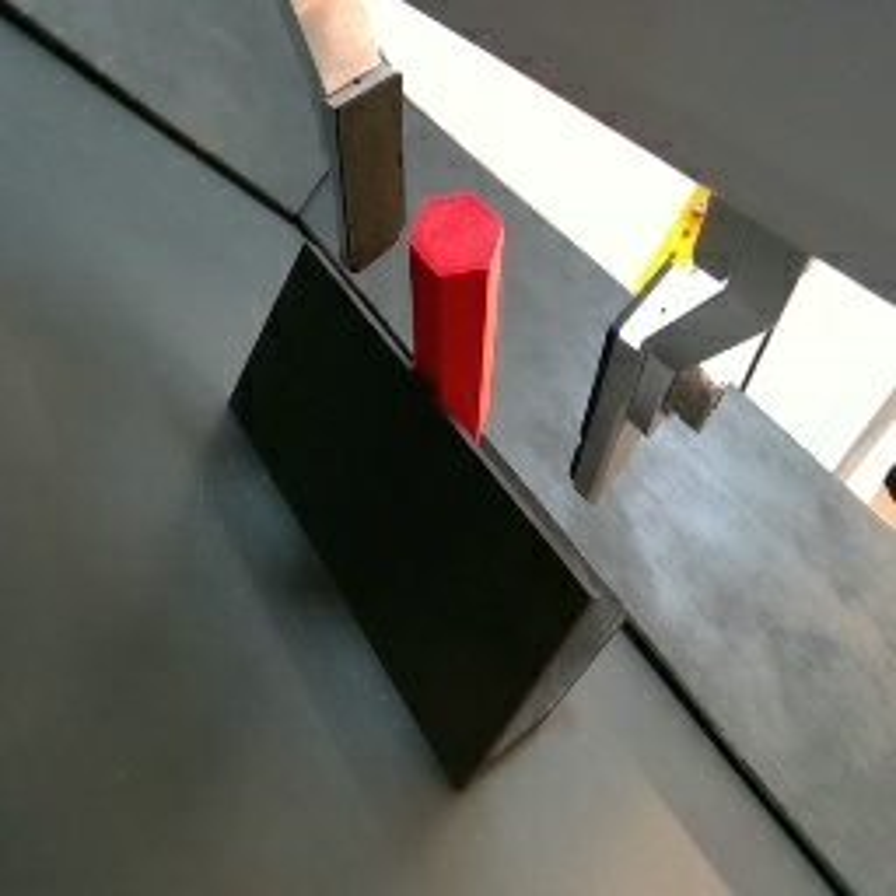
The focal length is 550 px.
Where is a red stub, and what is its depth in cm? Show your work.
Position in the image: (456, 239)
Endpoints: (414, 316), (495, 316)
Span in pixels = 495 - 414 = 81 px
Physical span ≈ 2.0 cm
Distance from the camera = focal length × physical span / span in pixels = 550 × 2.0 / 81 = 13.6 cm
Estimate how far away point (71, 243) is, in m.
0.18
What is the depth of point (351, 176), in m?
0.14
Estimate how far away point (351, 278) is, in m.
0.47
